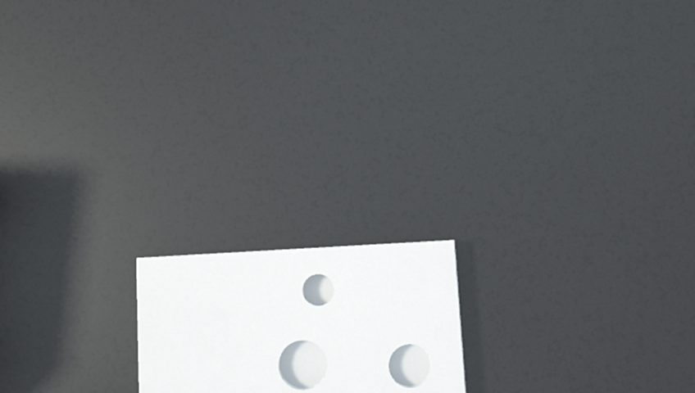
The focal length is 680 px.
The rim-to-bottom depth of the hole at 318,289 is 6 millimetres.
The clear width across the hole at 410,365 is 17 millimetres.
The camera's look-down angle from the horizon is 83°.
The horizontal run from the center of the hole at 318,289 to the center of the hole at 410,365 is 47 millimetres.
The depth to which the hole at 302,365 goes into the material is 5 millimetres.
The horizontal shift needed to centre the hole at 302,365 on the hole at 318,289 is 30 millimetres.
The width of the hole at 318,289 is 13 millimetres.
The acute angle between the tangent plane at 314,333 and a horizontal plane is 0°.
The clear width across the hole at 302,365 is 20 millimetres.
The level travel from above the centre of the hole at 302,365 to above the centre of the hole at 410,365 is 43 millimetres.
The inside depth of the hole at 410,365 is 5 millimetres.
